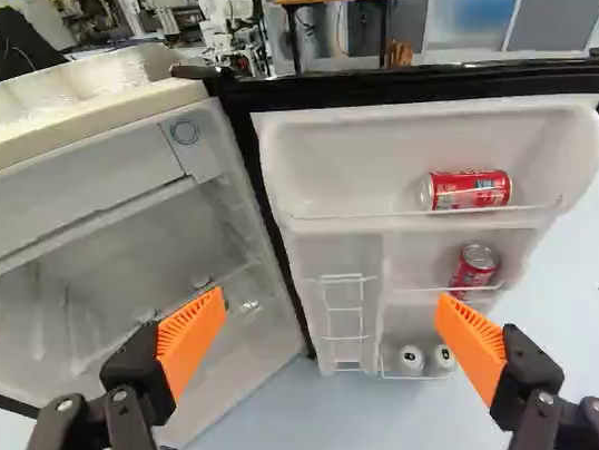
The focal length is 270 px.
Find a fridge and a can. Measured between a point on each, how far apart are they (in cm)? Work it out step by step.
Fridge: at (133, 188), depth ≈ 39.3 cm
Can: at (471, 188), depth ≈ 34.0 cm
Gap in the image plane ≈ 47.3 cm
Depth gap = 39.3 − 34.0 = 5.3 cm
Total distance = √(gap in the image plane² + depth gap²) = √(47.3² + 5.3²) = 47.6 cm
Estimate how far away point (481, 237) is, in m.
0.428
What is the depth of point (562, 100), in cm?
26.6
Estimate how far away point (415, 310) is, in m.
0.518
